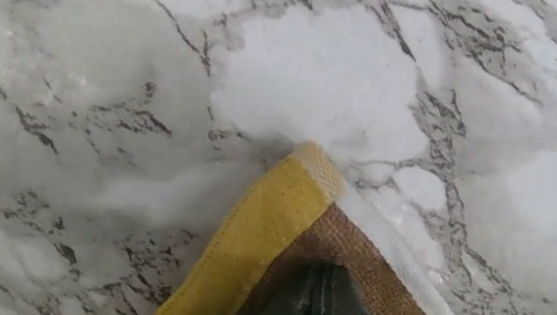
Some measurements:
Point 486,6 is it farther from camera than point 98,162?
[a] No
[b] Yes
b

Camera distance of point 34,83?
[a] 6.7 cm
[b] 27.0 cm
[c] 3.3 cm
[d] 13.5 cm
d

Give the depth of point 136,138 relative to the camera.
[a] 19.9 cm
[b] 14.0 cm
b

